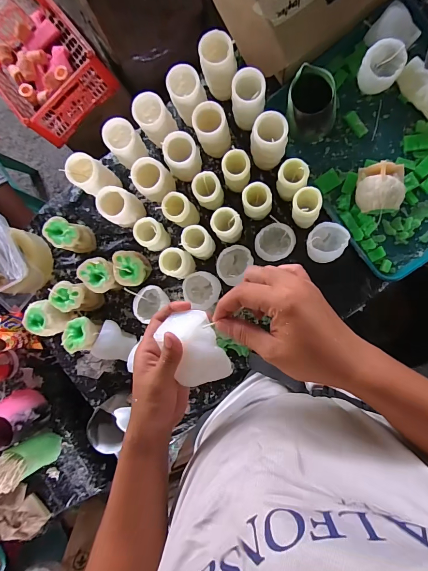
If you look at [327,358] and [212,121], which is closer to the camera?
[327,358]

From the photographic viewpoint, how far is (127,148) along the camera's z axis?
60.7 cm

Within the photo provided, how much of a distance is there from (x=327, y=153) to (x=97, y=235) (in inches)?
19.99

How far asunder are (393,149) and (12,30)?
4.330ft

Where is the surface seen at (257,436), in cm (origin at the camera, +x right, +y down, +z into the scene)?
(4.3, 14.9, 30.2)

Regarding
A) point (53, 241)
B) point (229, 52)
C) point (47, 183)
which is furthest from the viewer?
point (47, 183)

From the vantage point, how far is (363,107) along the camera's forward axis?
62.4 cm

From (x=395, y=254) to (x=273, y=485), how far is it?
1.742 ft

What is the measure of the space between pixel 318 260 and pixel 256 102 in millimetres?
300

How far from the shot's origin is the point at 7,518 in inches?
27.91

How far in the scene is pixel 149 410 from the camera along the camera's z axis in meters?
0.341

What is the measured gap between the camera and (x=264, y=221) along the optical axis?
0.674 m

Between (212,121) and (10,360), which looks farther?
(10,360)

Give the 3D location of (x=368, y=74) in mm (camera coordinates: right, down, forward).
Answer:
(275, -369, 571)

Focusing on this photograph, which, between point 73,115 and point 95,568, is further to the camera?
point 73,115

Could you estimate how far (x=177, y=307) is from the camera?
0.385m

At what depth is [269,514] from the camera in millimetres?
216

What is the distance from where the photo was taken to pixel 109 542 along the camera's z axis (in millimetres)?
339

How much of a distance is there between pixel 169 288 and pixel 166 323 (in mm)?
324

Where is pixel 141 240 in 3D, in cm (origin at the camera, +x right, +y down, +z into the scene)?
(-12.9, -7.9, 60.4)

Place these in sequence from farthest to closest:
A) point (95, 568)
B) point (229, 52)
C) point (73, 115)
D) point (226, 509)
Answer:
point (73, 115)
point (229, 52)
point (95, 568)
point (226, 509)

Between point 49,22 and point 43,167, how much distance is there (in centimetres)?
53.8

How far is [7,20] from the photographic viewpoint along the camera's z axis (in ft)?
3.900
